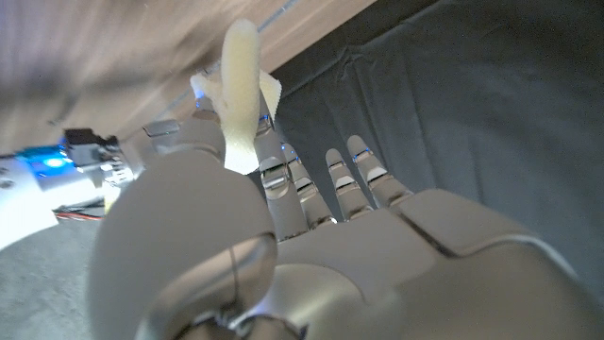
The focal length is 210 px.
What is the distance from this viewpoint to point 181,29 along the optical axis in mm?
253

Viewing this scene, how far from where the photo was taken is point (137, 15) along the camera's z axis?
20.0cm

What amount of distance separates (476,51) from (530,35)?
0.258 ft

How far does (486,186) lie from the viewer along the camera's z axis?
504mm

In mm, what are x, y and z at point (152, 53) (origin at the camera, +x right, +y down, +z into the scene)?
(-185, -143, 268)

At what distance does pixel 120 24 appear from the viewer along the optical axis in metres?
0.199

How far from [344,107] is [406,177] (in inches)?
9.65

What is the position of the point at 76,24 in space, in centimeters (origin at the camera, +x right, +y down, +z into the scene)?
(-18.6, -11.7, 17.7)

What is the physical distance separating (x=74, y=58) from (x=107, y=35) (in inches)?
1.72

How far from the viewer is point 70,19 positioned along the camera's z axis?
17.0 centimetres

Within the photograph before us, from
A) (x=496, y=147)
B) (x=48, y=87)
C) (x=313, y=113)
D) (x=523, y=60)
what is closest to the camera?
(x=48, y=87)

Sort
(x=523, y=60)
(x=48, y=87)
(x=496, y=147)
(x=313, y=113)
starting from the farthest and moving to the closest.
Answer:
(x=313, y=113) > (x=496, y=147) > (x=523, y=60) > (x=48, y=87)

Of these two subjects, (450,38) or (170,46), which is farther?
(450,38)

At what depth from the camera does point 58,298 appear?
0.888m

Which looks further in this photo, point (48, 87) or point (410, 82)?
point (410, 82)

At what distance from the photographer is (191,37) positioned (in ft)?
0.906

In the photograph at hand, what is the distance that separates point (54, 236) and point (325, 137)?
117.3 centimetres

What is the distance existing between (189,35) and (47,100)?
0.182 meters

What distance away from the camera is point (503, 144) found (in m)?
0.460

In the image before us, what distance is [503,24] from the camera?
1.315 feet

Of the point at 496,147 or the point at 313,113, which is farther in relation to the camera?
the point at 313,113

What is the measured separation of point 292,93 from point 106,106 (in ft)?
1.418

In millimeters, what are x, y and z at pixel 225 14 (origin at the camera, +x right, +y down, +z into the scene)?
(-92, -187, 266)
